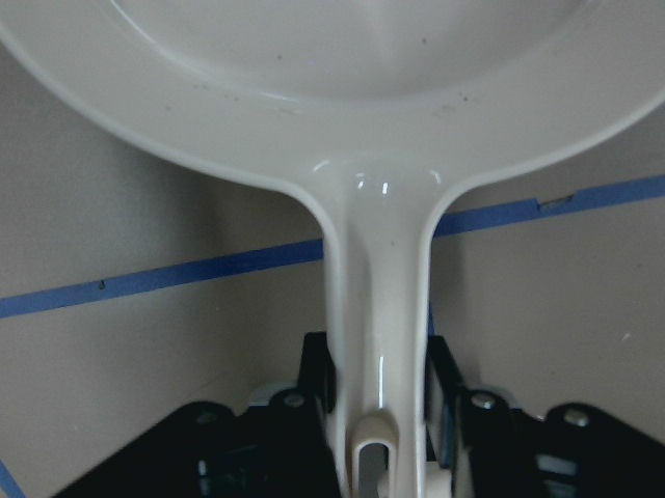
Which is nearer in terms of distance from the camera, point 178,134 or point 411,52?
point 178,134

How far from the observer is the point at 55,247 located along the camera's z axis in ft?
0.682

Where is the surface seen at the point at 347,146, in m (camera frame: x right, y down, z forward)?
(0.002, -0.033, 0.157)

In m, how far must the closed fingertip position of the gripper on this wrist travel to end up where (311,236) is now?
0.071

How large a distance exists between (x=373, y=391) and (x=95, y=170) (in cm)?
13.9

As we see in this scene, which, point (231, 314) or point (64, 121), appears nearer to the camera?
point (64, 121)

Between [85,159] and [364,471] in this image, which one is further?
[85,159]

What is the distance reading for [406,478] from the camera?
15.2 centimetres

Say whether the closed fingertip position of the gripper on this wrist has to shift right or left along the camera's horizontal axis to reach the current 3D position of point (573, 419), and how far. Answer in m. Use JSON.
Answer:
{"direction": "right", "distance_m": 0.038}

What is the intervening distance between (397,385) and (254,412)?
0.055m

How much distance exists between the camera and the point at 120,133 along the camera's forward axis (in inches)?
4.87

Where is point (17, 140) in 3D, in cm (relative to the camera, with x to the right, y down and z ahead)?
(-12.6, -4.2, 18.8)

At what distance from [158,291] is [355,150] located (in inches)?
4.68

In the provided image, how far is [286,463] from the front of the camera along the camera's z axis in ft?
0.268

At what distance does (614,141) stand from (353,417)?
0.491 feet

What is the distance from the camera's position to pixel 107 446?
10.16 inches

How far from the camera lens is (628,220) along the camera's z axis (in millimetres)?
210

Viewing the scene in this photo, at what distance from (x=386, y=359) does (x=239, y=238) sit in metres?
0.091

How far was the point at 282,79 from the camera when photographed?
0.579 ft

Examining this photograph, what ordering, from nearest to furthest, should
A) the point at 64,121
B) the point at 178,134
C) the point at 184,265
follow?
the point at 178,134 → the point at 64,121 → the point at 184,265

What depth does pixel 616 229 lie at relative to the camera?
0.695ft

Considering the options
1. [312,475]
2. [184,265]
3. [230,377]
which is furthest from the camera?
[230,377]

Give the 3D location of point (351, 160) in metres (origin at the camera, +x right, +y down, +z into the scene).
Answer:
(0.003, -0.027, 0.150)

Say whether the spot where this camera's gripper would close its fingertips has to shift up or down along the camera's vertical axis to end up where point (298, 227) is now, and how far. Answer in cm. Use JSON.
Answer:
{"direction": "up", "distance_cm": 4.7}

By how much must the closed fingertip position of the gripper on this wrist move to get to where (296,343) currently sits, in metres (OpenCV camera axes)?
(-0.033, 0.008, 0.074)

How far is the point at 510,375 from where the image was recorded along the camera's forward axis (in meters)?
0.245

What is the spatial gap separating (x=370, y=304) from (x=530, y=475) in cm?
7.4
